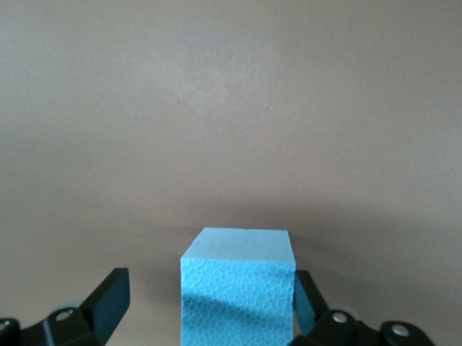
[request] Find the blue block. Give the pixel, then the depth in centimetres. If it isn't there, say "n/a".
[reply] (238, 288), 14.2 centimetres
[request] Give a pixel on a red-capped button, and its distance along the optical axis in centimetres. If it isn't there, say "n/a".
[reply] n/a
